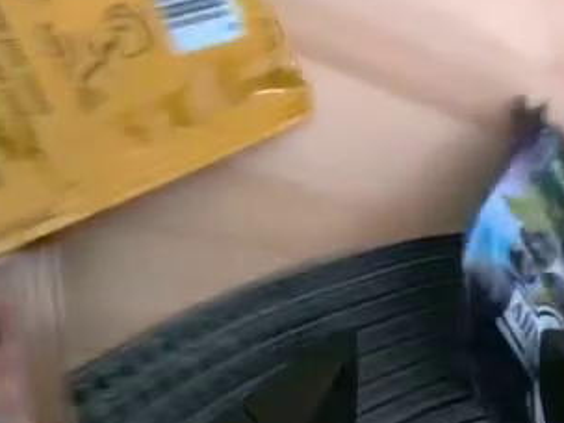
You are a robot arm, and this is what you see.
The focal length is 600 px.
Along the camera's viewing axis, the surface at (52, 414) is 9 centimeters out.
From where the picture was taken, the surface at (414, 410) is about 12 centimeters away.
The surface at (21, 281) lies at roughly 9 centimeters from the camera.
Of the surface at (199, 71) and the surface at (440, 407), the shallower in depth is the surface at (199, 71).
In camera coordinates, the surface at (429, 99) has a depth of 13 centimeters.
